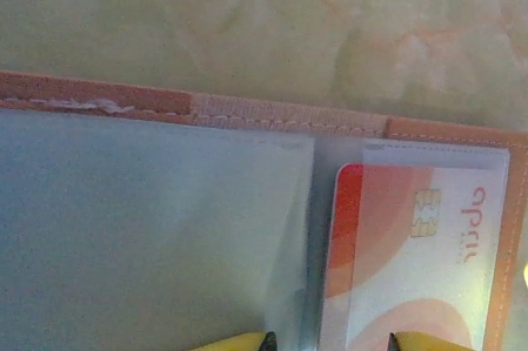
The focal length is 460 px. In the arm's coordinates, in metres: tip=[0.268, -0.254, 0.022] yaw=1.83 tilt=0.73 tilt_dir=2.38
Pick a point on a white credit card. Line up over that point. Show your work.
White credit card: pixel (420, 252)
Where the gripper would land: (331, 325)
Error right in the picture ≈ 0.025 m
Error up in the picture ≈ 0.011 m
Picture right, in the arm's axes = (cos(yaw), sin(yaw)) = (cos(1.83), sin(1.83)) = (-0.256, 0.967)
Picture up, in the arm's axes = (-sin(yaw), cos(yaw)) = (-0.967, -0.256)
Move = error right * picture right + error up * picture up = 0.025 * (-0.256, 0.967) + 0.011 * (-0.967, -0.256) = (-0.017, 0.021) m
Target = tip + move = (0.268, -0.254) + (-0.017, 0.021) = (0.251, -0.233) m
Length of the move = sqrt((-0.017)^2 + 0.021^2) = 0.027 m
Already lined up (within 0.02 m)? 0.027 >= 0.02, so no
